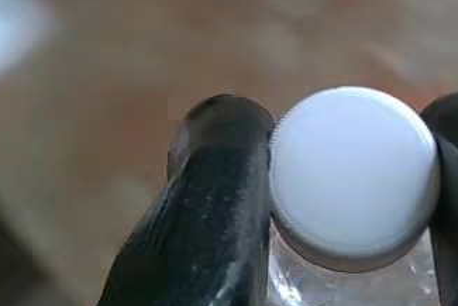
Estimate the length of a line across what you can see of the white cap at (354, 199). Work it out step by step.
Physical size ~ 2.8 cm
Endpoints: (354, 88), (354, 270)
Size in pixels = 270 - 88 = 182 px
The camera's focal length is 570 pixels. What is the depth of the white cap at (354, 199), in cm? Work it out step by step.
Depth = focal length * physical size / size in pixels = 570 * 2.8 / 182 = 8.8 cm
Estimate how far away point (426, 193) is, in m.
0.085
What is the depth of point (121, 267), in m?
0.063
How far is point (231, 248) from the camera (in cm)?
6.1
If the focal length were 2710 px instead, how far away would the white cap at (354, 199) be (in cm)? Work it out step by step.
Depth = focal length * physical size / size in pixels = 2710 * 2.8 / 182 = 41.7 cm
